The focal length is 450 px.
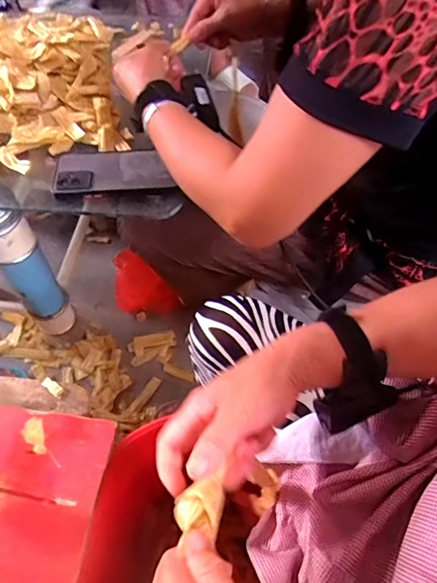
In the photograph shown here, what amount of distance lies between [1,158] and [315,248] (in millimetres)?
446

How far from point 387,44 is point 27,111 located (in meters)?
0.540

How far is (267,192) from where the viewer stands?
1.354 ft

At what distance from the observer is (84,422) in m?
0.452

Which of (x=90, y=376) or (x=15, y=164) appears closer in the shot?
(x=15, y=164)

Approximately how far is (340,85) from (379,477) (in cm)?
31.8

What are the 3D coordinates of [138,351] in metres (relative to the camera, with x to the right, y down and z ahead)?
(-0.170, 0.127, 0.962)

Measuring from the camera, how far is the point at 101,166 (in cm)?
61.0

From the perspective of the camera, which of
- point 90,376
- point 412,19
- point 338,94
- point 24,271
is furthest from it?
point 90,376

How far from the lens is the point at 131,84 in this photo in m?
0.549

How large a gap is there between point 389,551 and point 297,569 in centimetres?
9.9

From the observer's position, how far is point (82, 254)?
112.7cm

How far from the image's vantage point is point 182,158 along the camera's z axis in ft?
1.538

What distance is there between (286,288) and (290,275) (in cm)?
2.3

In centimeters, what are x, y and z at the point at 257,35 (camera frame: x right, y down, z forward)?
(5.6, -36.1, 66.1)

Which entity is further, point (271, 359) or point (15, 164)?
point (15, 164)

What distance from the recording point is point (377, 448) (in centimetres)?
40.1

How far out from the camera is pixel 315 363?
13.91 inches

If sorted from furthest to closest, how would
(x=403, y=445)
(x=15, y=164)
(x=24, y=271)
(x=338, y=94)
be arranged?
(x=24, y=271) → (x=15, y=164) → (x=403, y=445) → (x=338, y=94)

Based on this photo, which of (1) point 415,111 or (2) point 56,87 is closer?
(1) point 415,111

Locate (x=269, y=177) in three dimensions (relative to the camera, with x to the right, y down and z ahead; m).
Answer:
(0.045, -0.099, 0.401)

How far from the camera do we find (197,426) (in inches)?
13.42

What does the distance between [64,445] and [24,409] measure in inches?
2.22
